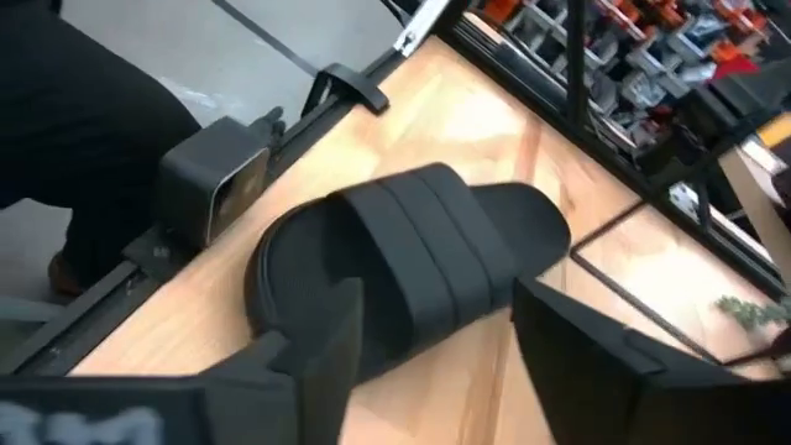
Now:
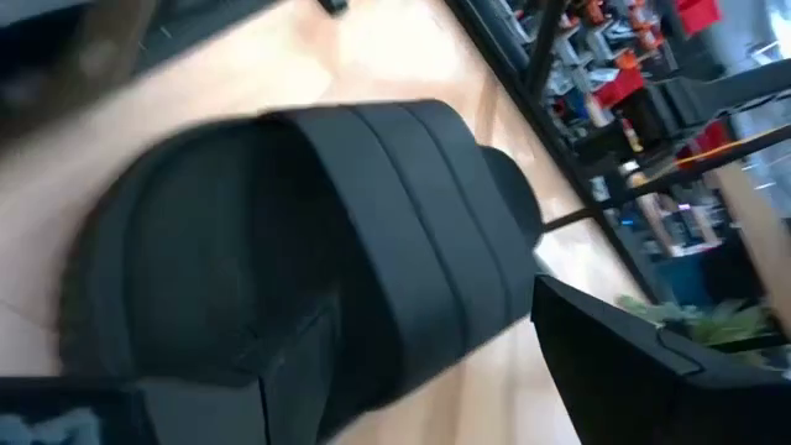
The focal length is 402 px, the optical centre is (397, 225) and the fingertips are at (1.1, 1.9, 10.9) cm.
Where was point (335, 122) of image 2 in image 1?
[368, 192]
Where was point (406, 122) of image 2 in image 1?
[413, 184]
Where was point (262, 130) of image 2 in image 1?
[328, 204]
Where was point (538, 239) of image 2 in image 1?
[568, 249]
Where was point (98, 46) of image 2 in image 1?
[251, 179]
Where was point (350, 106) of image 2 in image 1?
[378, 180]
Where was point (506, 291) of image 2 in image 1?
[490, 287]
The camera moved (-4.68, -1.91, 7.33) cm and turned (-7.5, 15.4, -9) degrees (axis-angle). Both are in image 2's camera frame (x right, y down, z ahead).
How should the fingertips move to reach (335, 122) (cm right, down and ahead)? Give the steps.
Same point in image 1: (368, 192)
Lens distortion: small
Corrected for the turn = (368, 192) rotated by (7.5, -15.4, 9) degrees = (263, 121)
Shift in x = 263 - 335 = -72 px
Pixels from centre = 263 - 397 = -134 px
Depth = (focal length * move right - pixels from centre * move ahead) / shift = (402 * (-4.68) - (-134) * 7.33) / (-72) = (-1881.36 - (-982.22)) / (-72) = -899.14 / (-72) = 12.5 cm
Right of the camera = (x - centre x) * depth / focal length = (335 - 397) * 12.5 / 402 = -1.9 cm
Down from the camera = (y - centre y) * depth / focal length = (122 - 225) * 12.5 / 402 = -3.2 cm
From the fingertips = (right, down, depth) - fingertips = (-1.9, -3.2, 12.5) - (1.1, 1.9, 10.9) = (-3.0, -5.1, 1.6) cm
Between the fingers? no
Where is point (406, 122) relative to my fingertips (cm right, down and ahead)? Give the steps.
Same point in image 1: (413, 184)
Lens distortion: small
Corrected for the turn = (413, 184) rotated by (7.5, -15.4, 9) degrees = (314, 122)
Shift in x = 314 - 406 = -92 px
Pixels from centre = 314 - 397 = -83 px
Depth = (focal length * move right - pixels from centre * move ahead) / shift = (402 * (-4.68) - (-83) * 7.33) / (-92) = (-1881.36 - (-608.39)) / (-92) = -1272.97 / (-92) = 13.8 cm
Right of the camera = (x - centre x) * depth / focal length = (406 - 397) * 13.8 / 402 = 0.3 cm
Down from the camera = (y - centre y) * depth / focal length = (122 - 225) * 13.8 / 402 = -3.5 cm
From the fingertips = (right, down, depth) - fingertips = (0.3, -3.5, 13.8) - (1.1, 1.9, 10.9) = (-0.8, -5.4, 2.9) cm
Between the fingers? no
